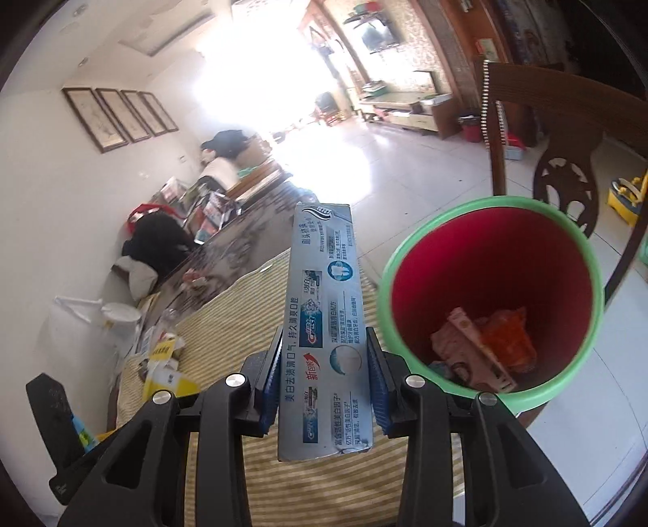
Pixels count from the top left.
**Question:** In the actual world, point (x=345, y=148) is how far from point (x=437, y=289)?
(A) 3.25 metres
(B) 5.87 metres
(C) 1.80 metres
**Answer:** A

**Question:** What is the distance between the camera and point (x=385, y=179)?
(A) 1.18 metres
(B) 2.03 metres
**Answer:** B

**Question:** For point (x=345, y=148) and point (x=437, y=289), whose distance to the camera is larger?
(A) point (x=437, y=289)
(B) point (x=345, y=148)
**Answer:** B

**Question:** At what distance from the camera does point (x=478, y=292) appear?
(A) 0.33 metres
(B) 0.19 metres
**Answer:** A

**Question:** distance camera point (x=383, y=176)
(A) 2.09 metres
(B) 1.16 metres
(C) 3.75 metres
(D) 0.65 metres
**Answer:** A

**Question:** I'd like the distance from the camera to point (x=216, y=110).
(A) 1.56 metres
(B) 5.22 metres
(C) 2.85 metres
(D) 0.85 metres
**Answer:** C

**Question:** From point (x=478, y=292), how far is point (x=385, y=179)?
(A) 1.92 metres
(B) 2.83 metres
**Answer:** A

